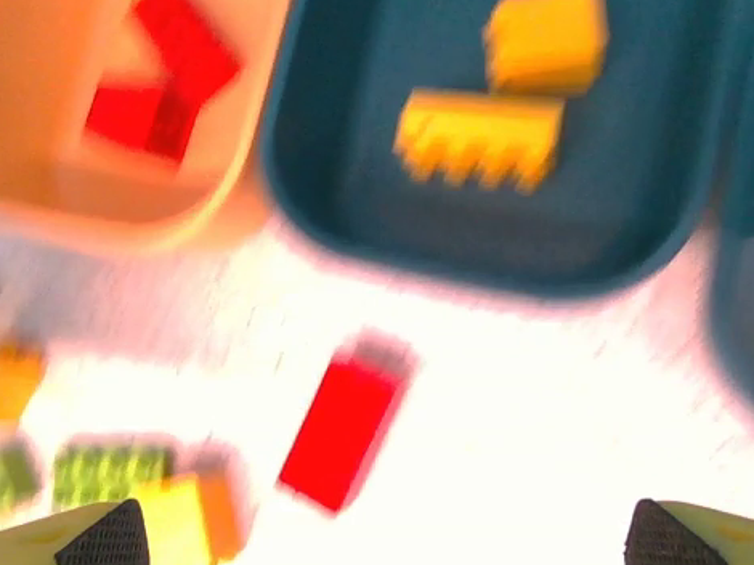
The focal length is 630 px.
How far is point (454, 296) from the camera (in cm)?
28.6
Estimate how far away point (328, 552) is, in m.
0.285
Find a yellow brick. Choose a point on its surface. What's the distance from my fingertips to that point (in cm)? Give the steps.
Where the fingertips would meet: pixel (387, 533), depth ≈ 9.3 cm
Yellow brick: pixel (494, 140), depth ≈ 25.5 cm
Forward = object depth − fingertip depth = 25.5 − 9.3 = 16.2 cm
Right of the fingertips ≈ 4.6 cm
Down from the fingertips ≈ -10.0 cm
Distance = √(forward² + right² + down²) = √(16.2² + 4.6² + (-10.0)²) = 19.6 cm
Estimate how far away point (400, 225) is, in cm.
29.2
